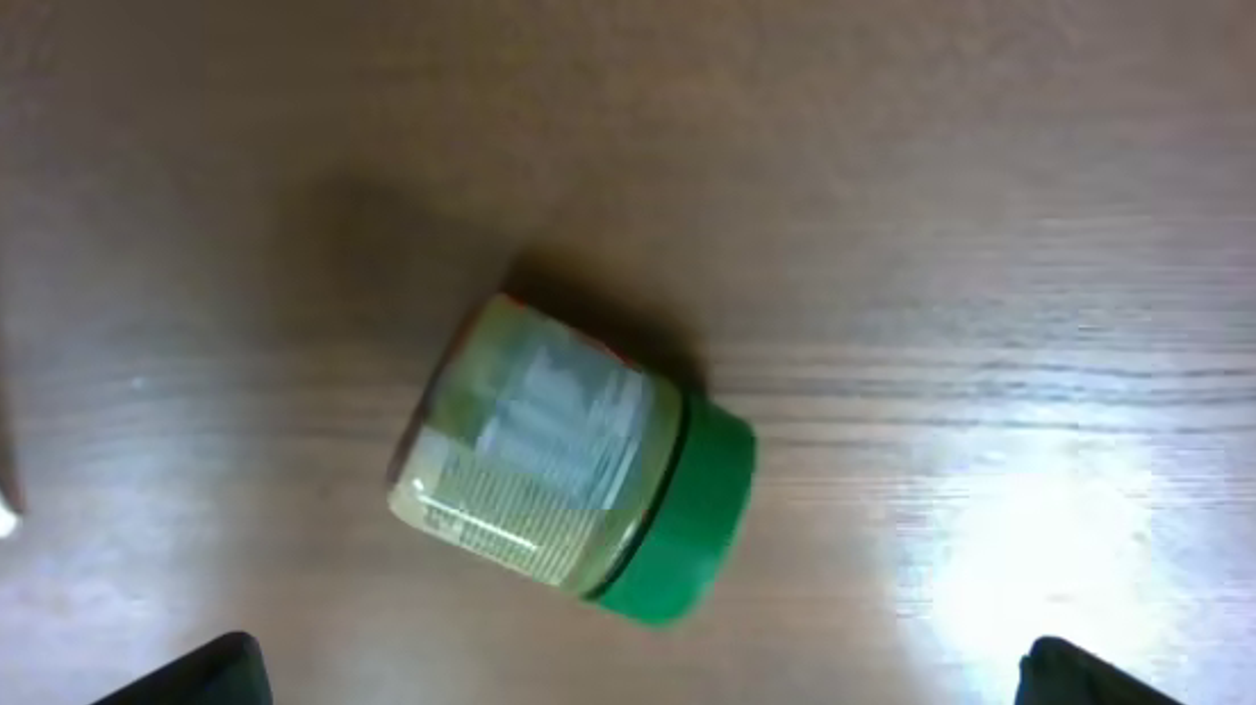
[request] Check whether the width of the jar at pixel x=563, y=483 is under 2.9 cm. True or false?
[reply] False
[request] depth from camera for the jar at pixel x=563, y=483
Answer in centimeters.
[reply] 18.6 cm
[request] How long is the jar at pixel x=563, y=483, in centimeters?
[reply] 9.0 cm
